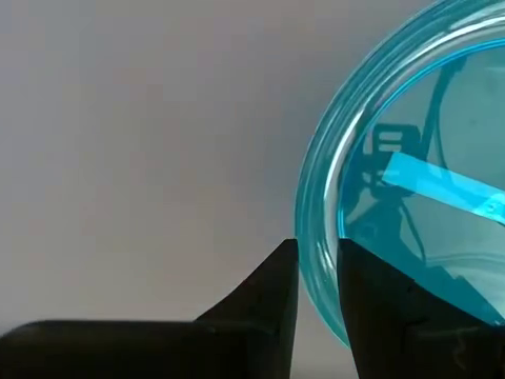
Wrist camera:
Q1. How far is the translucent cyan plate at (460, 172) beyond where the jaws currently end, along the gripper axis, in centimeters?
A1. 2.9 cm

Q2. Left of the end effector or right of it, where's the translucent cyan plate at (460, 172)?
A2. right

